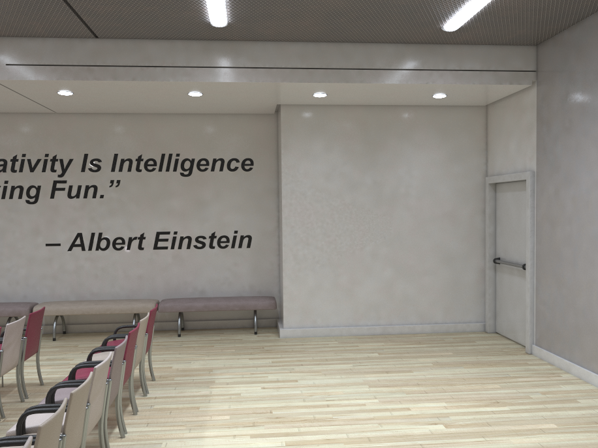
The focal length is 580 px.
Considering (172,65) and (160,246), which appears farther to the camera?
(160,246)

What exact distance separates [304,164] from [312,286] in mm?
1862

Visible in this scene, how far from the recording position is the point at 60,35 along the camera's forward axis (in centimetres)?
680

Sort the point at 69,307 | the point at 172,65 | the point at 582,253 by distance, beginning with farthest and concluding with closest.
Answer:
1. the point at 69,307
2. the point at 172,65
3. the point at 582,253

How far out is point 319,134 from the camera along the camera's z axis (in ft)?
28.7

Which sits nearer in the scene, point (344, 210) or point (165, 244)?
point (344, 210)

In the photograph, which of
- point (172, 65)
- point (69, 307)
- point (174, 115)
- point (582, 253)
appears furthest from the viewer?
point (174, 115)

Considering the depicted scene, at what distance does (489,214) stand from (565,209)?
2.04 m

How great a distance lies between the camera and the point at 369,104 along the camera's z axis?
28.4ft

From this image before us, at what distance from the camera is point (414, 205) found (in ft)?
29.2

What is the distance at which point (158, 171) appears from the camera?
30.8ft

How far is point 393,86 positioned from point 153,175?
4.17 m

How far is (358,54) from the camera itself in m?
7.22

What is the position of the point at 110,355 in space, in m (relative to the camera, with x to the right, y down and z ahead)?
(-1.38, 0.96, 4.25)

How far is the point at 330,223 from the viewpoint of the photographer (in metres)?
8.79

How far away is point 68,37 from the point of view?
6.88 m

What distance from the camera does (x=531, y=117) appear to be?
759 cm

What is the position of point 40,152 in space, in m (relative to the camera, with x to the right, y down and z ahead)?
(-4.09, -1.13, 9.20)

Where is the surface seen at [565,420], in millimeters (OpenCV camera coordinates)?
(2406, 1783, 5199)

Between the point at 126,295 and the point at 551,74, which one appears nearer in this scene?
the point at 551,74

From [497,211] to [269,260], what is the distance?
3.68 meters

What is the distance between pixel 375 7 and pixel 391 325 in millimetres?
4842

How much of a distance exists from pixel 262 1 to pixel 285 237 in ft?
12.6
